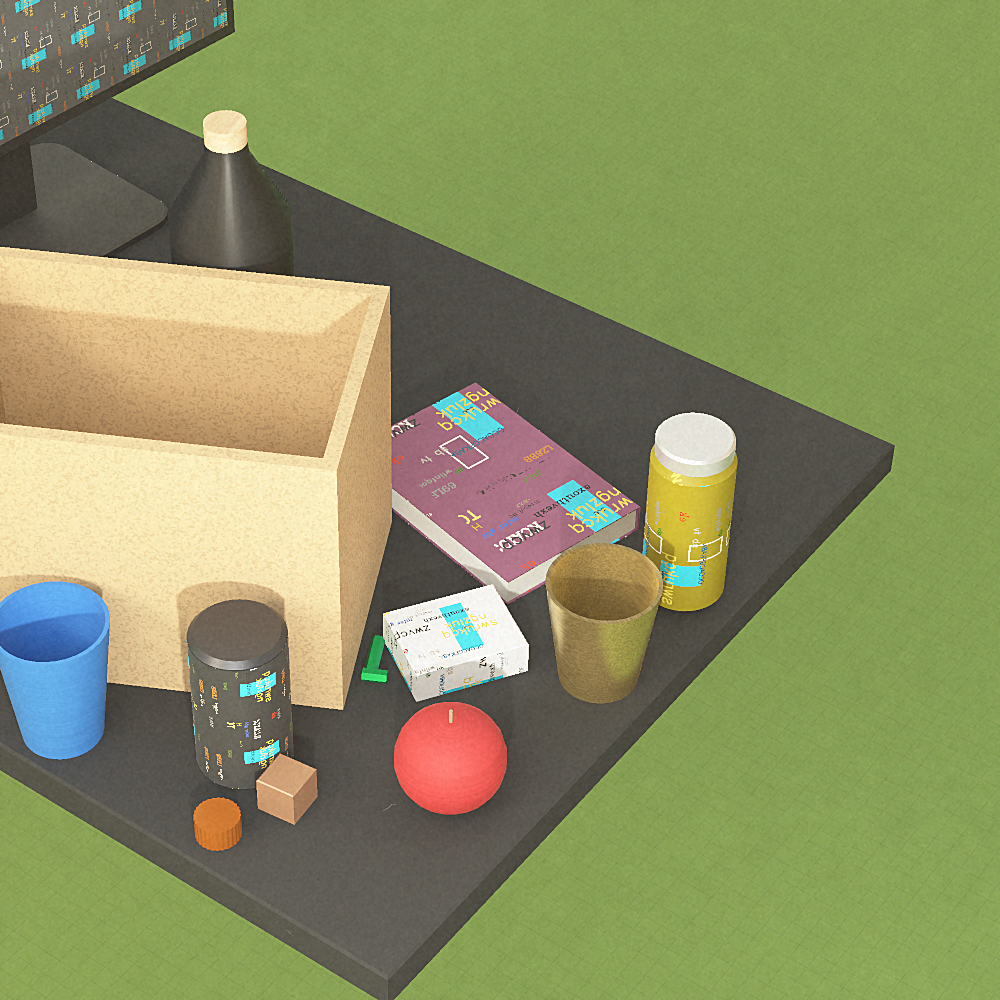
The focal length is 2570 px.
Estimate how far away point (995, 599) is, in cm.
296.2
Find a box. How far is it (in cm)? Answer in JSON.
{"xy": [455, 642], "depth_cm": 180.5}
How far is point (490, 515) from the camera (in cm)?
191.2
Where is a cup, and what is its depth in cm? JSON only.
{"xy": [602, 595], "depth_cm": 181.4}
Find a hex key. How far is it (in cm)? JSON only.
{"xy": [374, 662], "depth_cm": 181.5}
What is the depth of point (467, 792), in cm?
168.2
